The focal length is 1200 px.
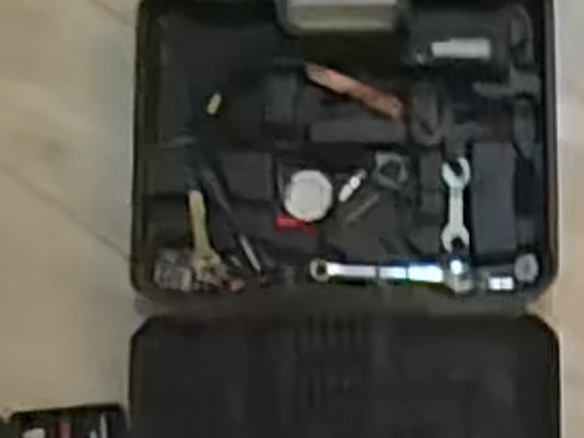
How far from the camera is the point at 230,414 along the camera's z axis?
3.754 ft

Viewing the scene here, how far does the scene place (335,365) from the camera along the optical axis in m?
1.154

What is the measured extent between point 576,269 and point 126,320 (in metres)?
0.449

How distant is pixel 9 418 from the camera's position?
1204 mm

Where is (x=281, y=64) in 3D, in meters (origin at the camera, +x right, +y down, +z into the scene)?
(-0.009, -0.151, 1.197)

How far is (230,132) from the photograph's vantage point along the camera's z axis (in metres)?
1.205

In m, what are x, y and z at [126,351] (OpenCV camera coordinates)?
(-0.163, 0.131, 1.191)

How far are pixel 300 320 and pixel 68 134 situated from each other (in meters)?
0.310

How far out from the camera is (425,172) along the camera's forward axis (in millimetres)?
1178

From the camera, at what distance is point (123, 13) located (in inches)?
48.20

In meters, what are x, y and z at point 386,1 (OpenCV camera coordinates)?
(0.093, -0.212, 1.188)

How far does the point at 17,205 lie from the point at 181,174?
176mm

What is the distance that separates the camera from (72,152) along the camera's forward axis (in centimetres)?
123.9

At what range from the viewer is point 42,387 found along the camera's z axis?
47.57 inches

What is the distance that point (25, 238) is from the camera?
1.230m
